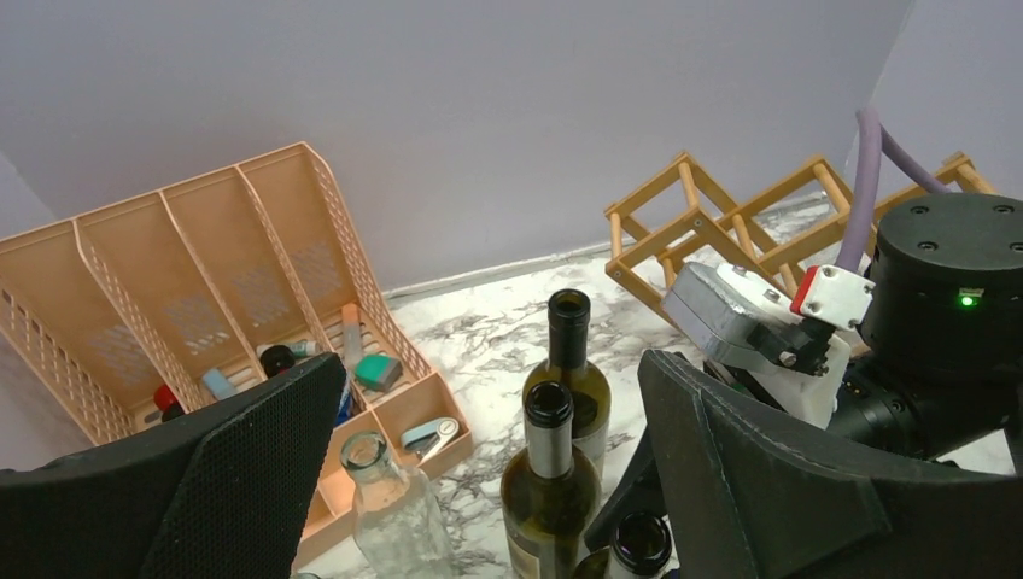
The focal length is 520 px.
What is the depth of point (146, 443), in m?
0.08
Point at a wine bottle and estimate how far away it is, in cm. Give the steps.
Position in the image: (566, 367)
Endpoints: (527, 377), (608, 387)
Size in pixels = sqrt((608 - 527)^2 + (387 - 377)^2) = 82 px
Physical size: about 6.6 cm
Depth = focal length * physical size / size in pixels = 520 * 6.6 / 82 = 41.9 cm
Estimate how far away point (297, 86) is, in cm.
60.2
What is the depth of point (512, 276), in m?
0.84
